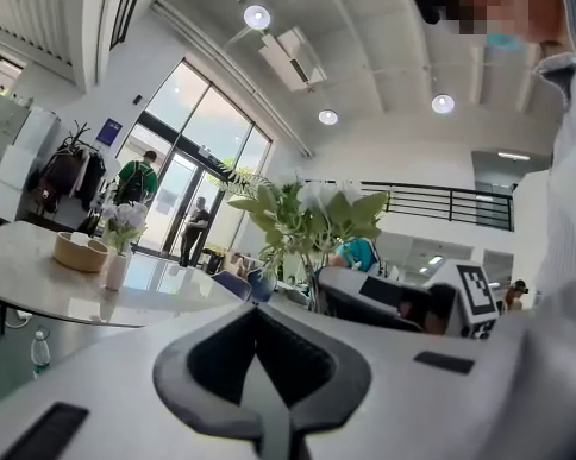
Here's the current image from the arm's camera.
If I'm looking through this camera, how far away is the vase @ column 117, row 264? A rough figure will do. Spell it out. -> forty-three centimetres
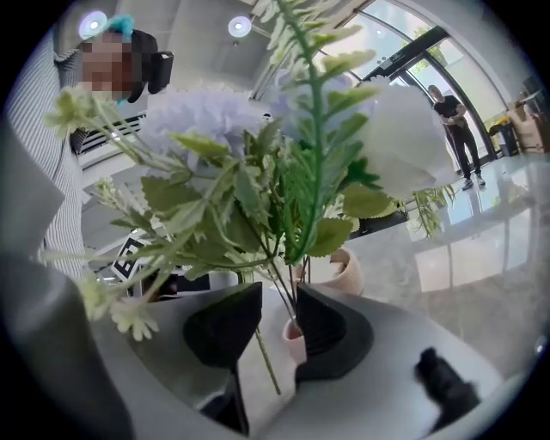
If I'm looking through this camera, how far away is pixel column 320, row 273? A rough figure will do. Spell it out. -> thirty centimetres
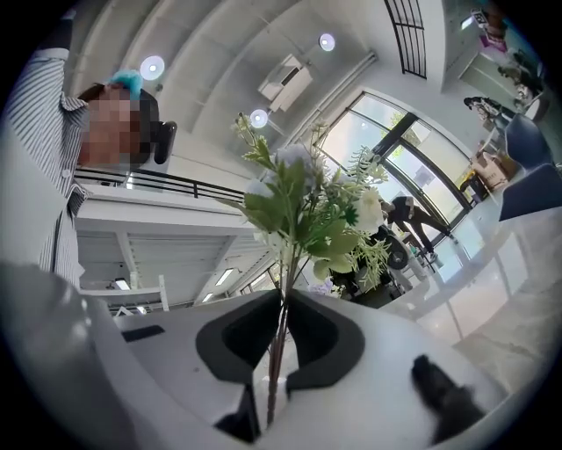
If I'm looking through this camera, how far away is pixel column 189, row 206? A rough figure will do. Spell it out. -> one hundred seventy-eight centimetres
